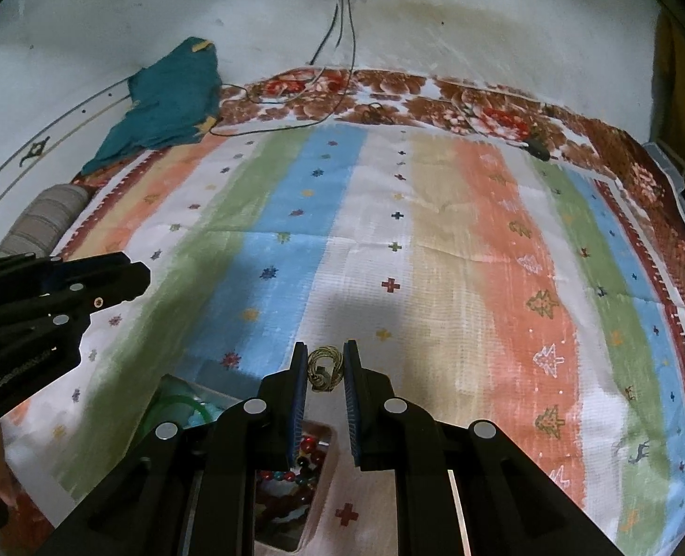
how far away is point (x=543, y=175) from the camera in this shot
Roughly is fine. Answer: 48 cm
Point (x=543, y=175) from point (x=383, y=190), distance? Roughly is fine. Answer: 38 cm
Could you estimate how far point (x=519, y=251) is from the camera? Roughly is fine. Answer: 34 cm
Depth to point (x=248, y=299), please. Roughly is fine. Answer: 31 cm
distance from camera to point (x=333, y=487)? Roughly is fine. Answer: 18 cm
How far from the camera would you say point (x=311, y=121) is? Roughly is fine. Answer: 64 cm
